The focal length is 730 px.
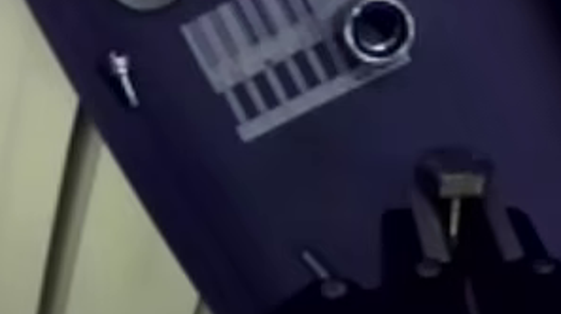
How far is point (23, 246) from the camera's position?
21.8 centimetres

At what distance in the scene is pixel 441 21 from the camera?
7.40 inches

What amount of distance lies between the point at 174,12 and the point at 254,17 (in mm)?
21

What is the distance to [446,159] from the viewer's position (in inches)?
7.24

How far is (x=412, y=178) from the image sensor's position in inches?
7.87

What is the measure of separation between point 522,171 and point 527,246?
0.053 meters

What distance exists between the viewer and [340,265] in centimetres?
20.7

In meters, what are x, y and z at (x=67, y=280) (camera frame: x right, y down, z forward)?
(-0.070, 0.040, 0.227)

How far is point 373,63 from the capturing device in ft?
0.604

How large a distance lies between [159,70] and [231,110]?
0.022 m

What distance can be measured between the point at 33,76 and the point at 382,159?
0.338 feet

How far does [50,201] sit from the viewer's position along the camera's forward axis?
21.3cm

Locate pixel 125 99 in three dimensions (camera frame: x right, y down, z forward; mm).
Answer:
(-41, -15, 189)

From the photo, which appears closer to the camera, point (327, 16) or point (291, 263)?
point (327, 16)

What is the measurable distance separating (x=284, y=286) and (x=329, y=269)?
14mm

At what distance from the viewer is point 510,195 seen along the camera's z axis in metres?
0.202

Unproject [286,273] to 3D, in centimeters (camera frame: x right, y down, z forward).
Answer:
(0.2, 3.4, 20.8)

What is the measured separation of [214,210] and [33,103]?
62 mm

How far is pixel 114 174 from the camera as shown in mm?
210
